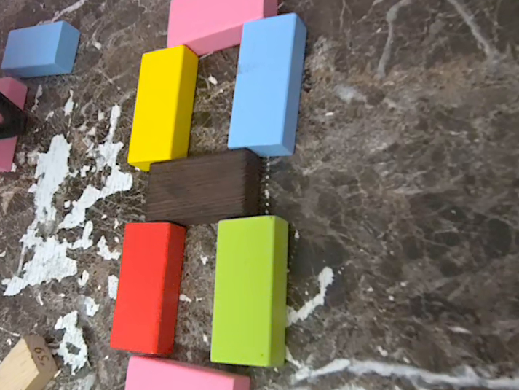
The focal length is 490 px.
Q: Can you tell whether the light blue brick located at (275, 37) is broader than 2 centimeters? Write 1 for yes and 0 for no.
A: 1
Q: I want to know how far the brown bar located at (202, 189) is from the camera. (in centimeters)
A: About 23.8 centimeters
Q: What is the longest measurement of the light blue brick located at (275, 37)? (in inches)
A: About 2.5 inches
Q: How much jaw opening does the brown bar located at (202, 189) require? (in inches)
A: About 1.3 inches
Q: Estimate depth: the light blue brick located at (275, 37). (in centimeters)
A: About 23.2 centimeters
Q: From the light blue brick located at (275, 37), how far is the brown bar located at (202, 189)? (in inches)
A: About 3.0 inches
